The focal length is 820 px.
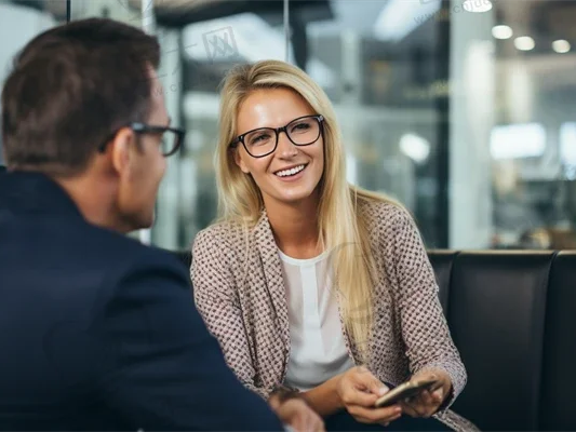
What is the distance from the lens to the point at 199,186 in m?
5.23

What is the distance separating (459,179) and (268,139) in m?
3.24

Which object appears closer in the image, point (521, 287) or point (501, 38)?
point (521, 287)

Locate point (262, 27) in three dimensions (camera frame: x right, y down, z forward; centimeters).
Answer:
(-14, -102, 442)

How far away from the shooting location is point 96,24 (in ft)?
3.20

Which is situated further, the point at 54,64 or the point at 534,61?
the point at 534,61

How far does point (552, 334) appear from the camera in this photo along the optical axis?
206cm

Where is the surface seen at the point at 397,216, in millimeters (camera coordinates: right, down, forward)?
(259, 1, 1935)

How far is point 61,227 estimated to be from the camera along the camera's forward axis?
898 mm

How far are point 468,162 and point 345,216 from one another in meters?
3.18

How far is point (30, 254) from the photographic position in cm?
87

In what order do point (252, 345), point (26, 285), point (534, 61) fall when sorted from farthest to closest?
point (534, 61)
point (252, 345)
point (26, 285)

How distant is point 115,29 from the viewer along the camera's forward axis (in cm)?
97

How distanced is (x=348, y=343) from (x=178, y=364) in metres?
1.02

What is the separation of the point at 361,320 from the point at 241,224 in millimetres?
384

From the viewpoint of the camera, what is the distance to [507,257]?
2.18 meters

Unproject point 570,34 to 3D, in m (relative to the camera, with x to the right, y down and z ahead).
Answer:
(1.59, -1.03, 4.60)

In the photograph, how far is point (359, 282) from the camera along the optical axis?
6.15ft

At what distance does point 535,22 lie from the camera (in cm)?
465

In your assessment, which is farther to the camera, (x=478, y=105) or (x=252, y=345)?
(x=478, y=105)

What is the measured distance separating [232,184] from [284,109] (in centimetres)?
26

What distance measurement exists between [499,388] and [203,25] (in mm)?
2342

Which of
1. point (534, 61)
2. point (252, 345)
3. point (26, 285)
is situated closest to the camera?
point (26, 285)
